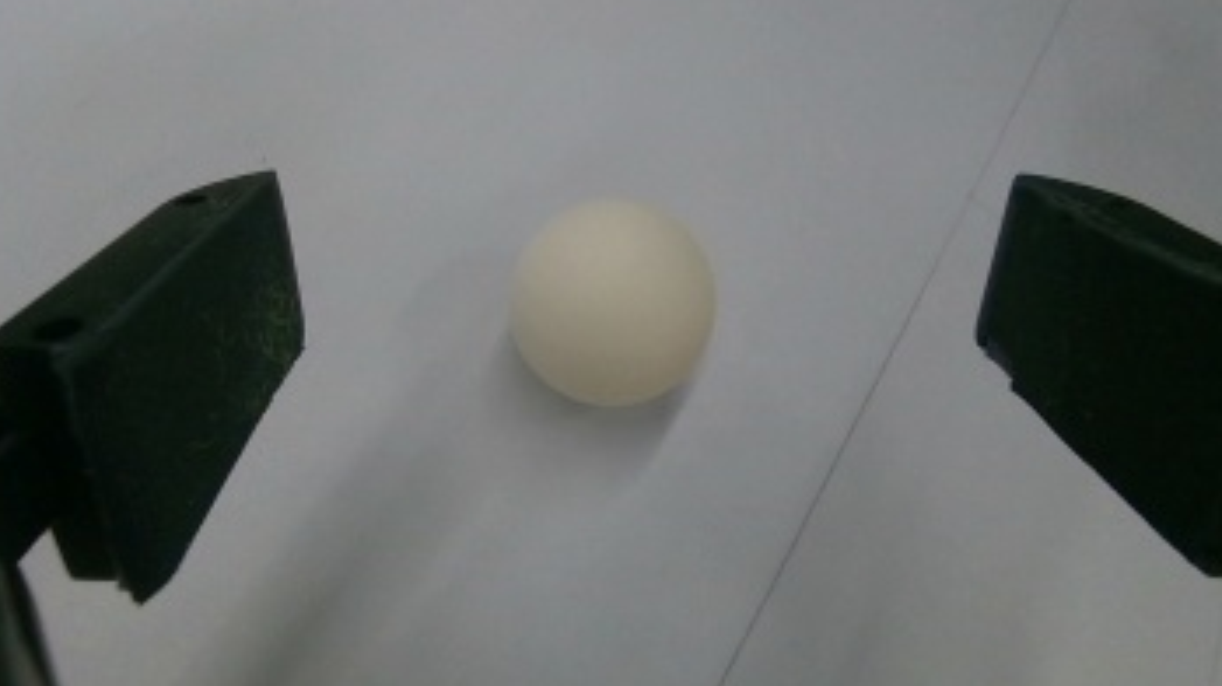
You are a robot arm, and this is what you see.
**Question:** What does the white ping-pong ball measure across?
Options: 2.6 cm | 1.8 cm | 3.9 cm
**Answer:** 3.9 cm

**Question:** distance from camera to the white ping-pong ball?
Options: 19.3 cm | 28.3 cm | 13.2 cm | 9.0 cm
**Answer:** 13.2 cm

